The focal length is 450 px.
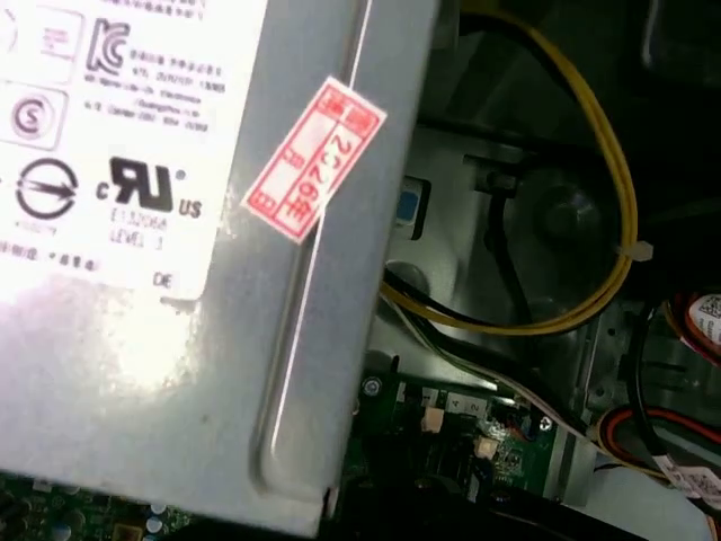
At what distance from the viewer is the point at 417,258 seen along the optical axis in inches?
7.76

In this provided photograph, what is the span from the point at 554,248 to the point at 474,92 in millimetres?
80

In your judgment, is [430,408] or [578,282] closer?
[430,408]

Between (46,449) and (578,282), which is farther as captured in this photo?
(578,282)

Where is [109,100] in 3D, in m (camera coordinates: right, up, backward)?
(-0.024, 0.017, -0.042)

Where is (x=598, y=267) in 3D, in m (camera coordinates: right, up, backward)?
(0.106, 0.004, -0.196)

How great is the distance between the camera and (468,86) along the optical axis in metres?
0.15

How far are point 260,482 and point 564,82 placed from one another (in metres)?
0.11

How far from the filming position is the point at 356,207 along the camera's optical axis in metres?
0.04

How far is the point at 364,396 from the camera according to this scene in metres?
0.18

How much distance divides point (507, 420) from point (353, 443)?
0.06 meters

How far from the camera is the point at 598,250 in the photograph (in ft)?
0.64

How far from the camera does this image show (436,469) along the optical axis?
172 millimetres

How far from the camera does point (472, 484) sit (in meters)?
0.17

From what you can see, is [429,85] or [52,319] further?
[429,85]

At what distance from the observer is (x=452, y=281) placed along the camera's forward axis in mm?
196

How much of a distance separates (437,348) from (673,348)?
0.10 meters
